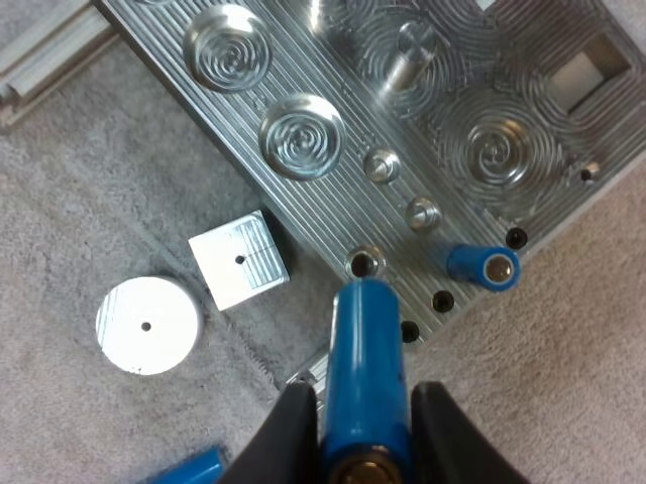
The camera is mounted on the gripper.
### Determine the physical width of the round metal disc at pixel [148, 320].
Looks like 50 mm.

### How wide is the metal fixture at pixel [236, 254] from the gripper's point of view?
Looks like 39 mm.

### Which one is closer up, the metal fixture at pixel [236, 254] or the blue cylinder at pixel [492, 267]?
The blue cylinder sits closer.

